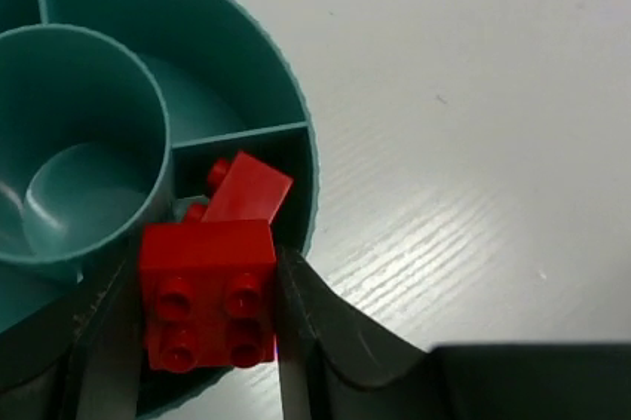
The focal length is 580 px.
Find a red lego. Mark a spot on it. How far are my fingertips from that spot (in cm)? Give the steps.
Where the fingertips would meet: pixel (210, 260), depth ≈ 14.9 cm
Red lego: pixel (207, 272), depth ≈ 12.8 cm
Forward = object depth − fingertip depth = 12.8 − 14.9 = -2.1 cm
Right of the fingertips ≈ 0.0 cm
Down from the fingertips ≈ 0.0 cm
Total distance = √(forward² + right² + down²) = √((-2.1)² + 0.0² + 0.0²) = 2.1 cm
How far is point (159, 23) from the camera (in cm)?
21.9
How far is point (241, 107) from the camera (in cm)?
22.3
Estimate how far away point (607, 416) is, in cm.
3.1
